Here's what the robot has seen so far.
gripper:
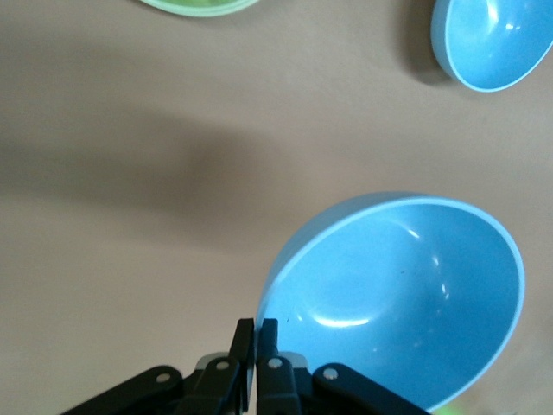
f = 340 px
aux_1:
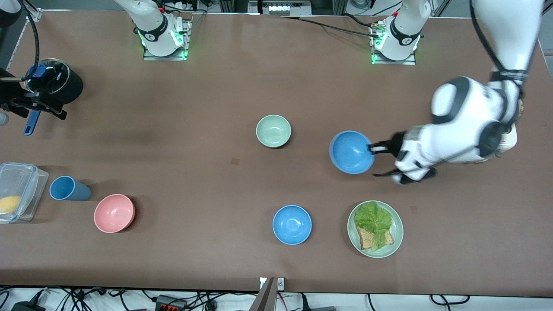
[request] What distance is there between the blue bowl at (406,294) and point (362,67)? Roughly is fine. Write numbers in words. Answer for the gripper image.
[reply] twenty-five centimetres
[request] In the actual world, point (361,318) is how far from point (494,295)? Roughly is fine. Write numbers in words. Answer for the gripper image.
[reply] seven centimetres
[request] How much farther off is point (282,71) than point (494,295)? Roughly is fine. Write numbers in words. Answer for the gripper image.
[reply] seventeen centimetres
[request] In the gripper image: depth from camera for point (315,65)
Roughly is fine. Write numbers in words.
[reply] thirty-four centimetres
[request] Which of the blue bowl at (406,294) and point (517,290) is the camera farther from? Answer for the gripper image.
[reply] the blue bowl at (406,294)
